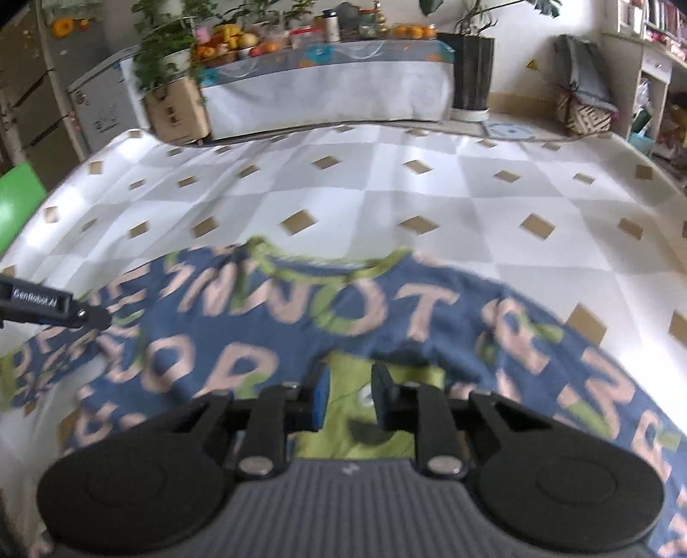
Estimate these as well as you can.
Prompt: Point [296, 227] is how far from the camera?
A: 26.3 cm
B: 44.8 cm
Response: B: 44.8 cm

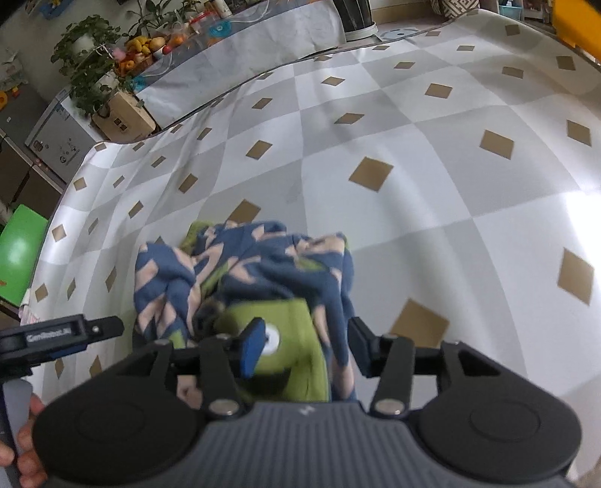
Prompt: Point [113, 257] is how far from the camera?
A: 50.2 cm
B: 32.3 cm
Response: A: 50.2 cm

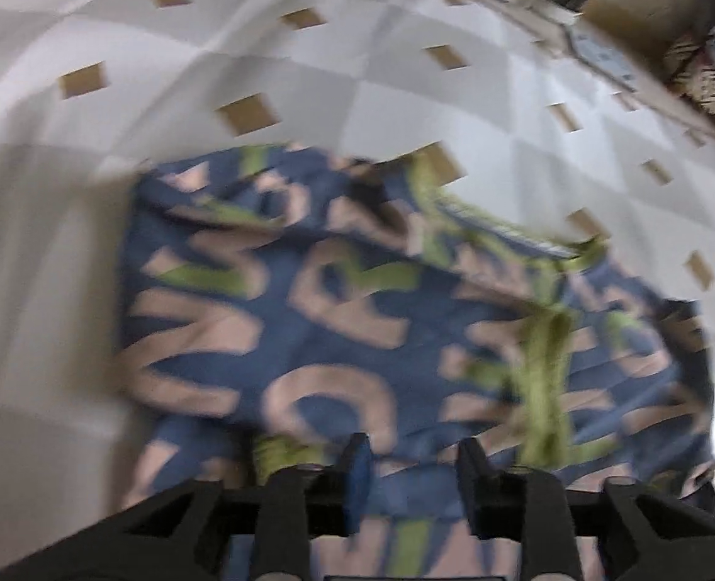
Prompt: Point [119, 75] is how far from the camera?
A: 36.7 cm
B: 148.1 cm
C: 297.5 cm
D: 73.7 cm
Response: A: 36.7 cm

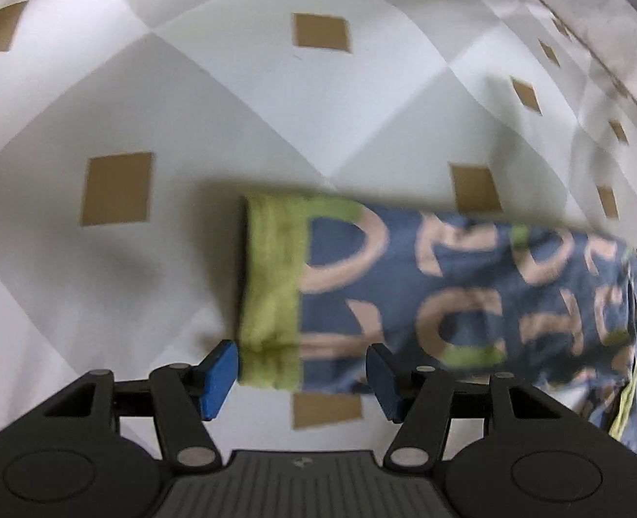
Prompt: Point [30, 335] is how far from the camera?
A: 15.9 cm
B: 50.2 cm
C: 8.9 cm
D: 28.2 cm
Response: A: 15.9 cm

